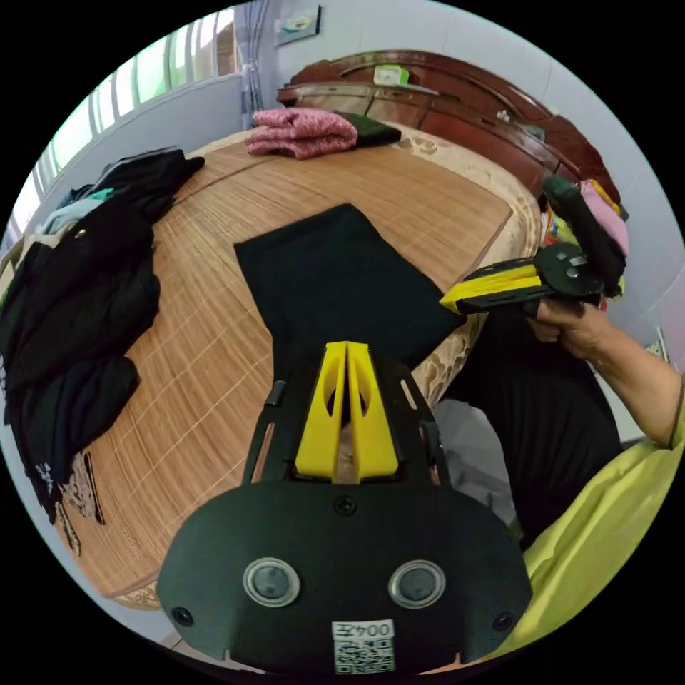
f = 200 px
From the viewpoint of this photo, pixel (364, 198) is 332 mm away.
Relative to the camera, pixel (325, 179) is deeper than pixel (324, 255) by 141 mm.
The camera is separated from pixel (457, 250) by 282 mm.
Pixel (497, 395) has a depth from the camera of 252 mm.
